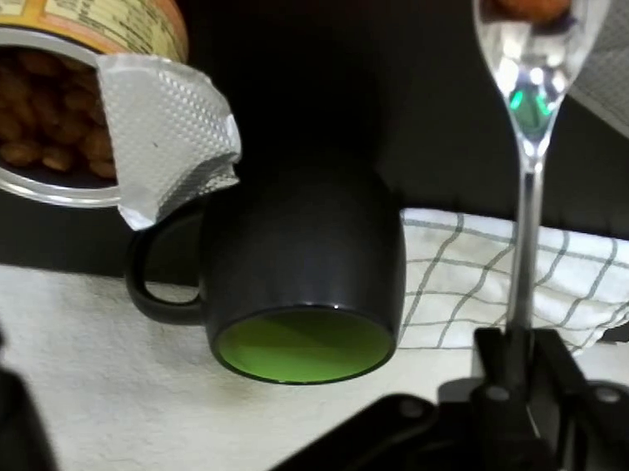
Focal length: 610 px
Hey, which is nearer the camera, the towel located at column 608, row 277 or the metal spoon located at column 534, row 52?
the metal spoon

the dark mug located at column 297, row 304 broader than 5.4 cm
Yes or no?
yes

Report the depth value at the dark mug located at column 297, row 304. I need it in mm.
255 mm

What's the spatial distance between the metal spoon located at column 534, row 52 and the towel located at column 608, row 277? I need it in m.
0.309 m

